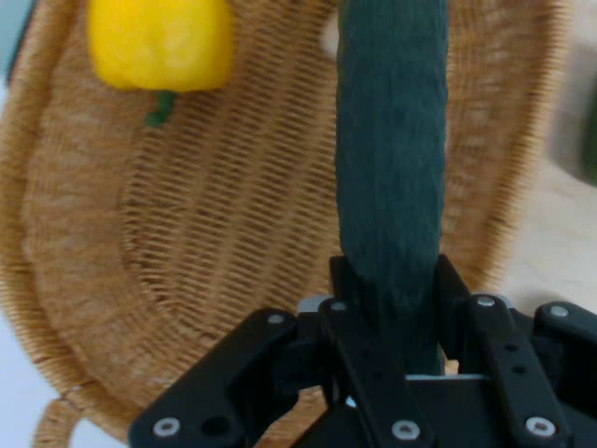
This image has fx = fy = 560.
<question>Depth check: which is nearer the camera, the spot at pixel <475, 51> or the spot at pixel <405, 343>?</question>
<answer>spot at pixel <405, 343></answer>
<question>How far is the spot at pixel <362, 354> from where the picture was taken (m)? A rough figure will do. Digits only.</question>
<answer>0.12</answer>
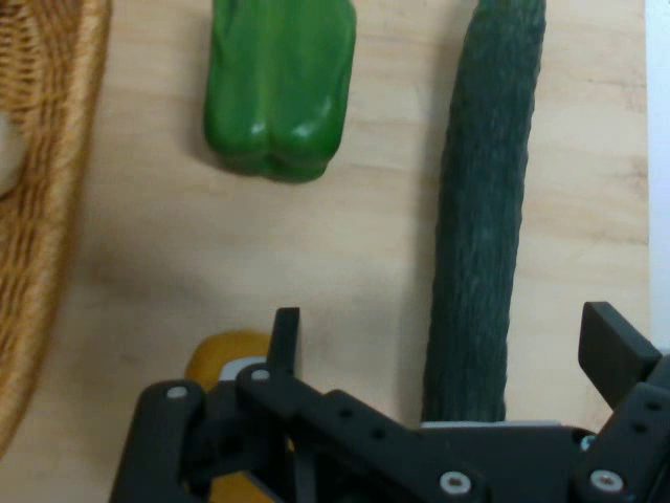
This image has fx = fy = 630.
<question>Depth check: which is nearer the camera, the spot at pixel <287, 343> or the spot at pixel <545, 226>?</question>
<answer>spot at pixel <287, 343></answer>
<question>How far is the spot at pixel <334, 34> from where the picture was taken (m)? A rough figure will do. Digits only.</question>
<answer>0.27</answer>
